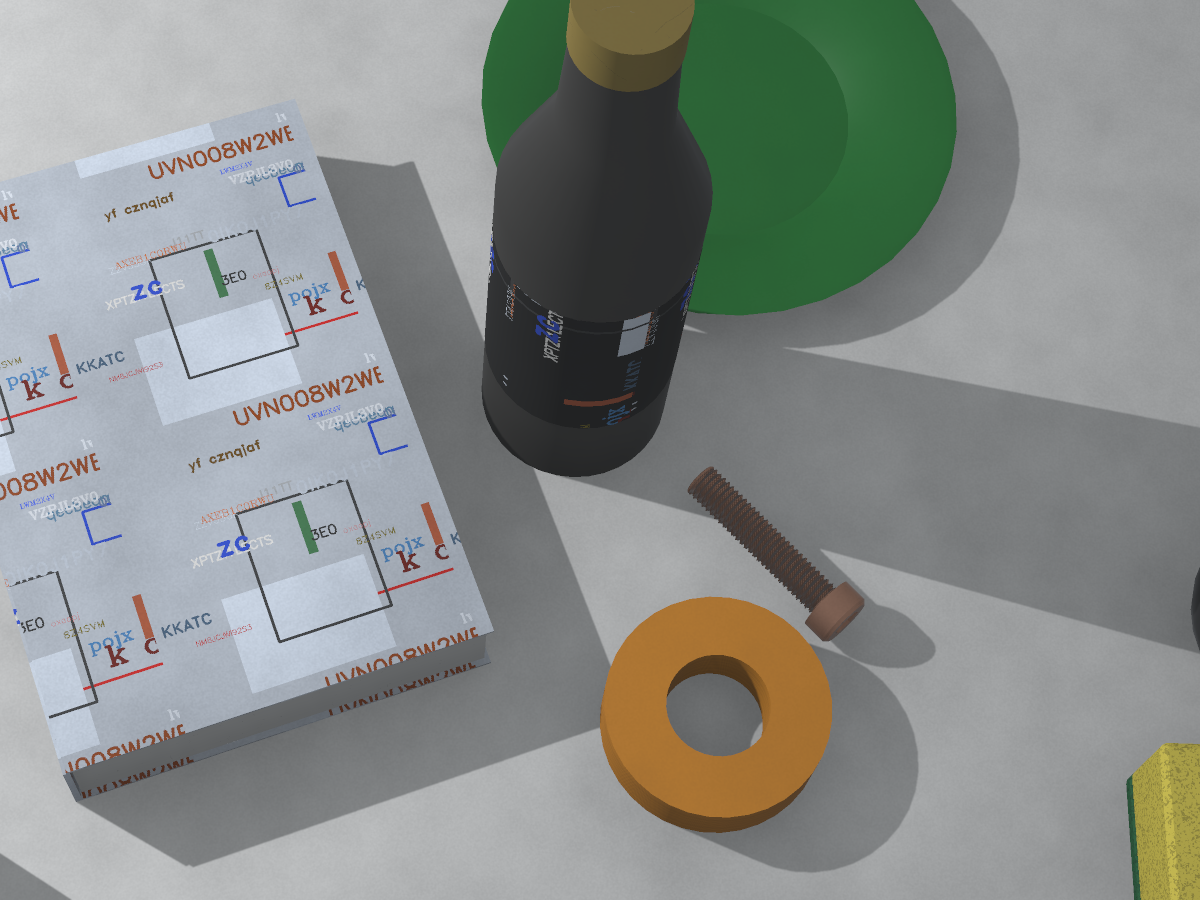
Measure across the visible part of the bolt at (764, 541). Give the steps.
Real size ≈ 6.7 cm
Opposite edges: (698, 475), (847, 624)
Size in the image = √((847 − 698)² + (624 − 475)²) = 211 px
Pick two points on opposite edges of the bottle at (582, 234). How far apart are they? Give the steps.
Real size ≈ 5.8 cm
Opposite edges: (492, 228), (702, 243)
Size in the image = √((702 − 492)² + (243 − 228)²) = 211 px
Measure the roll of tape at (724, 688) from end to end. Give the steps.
Real size ≈ 7.2 cm
Opposite edges: (671, 823), (758, 606)
Size in the image = √((758 − 671)² + (823 − 606)²) = 234 px
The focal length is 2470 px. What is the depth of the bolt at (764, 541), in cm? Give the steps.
Distance from the camera = focal length × real size / size in the image = 2470 × 6.7 / 211 = 78.4 cm
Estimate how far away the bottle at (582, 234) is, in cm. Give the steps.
Distance from the camera = focal length × real size / size in the image = 2470 × 5.8 / 211 = 67.9 cm
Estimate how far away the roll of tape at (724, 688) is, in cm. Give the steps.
Distance from the camera = focal length × real size / size in the image = 2470 × 7.2 / 234 = 76.0 cm
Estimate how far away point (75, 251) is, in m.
0.78
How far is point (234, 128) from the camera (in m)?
0.80
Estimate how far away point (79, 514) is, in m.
0.74
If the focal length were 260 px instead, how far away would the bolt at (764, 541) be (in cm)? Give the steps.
Distance from the camera = focal length × real size / size in the image = 260 × 6.7 / 211 = 8.3 cm
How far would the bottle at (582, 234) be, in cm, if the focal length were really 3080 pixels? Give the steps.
Distance from the camera = focal length × real size / size in the image = 3080 × 5.8 / 211 = 84.7 cm
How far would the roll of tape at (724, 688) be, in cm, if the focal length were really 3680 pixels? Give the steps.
Distance from the camera = focal length × real size / size in the image = 3680 × 7.2 / 234 = 113.2 cm
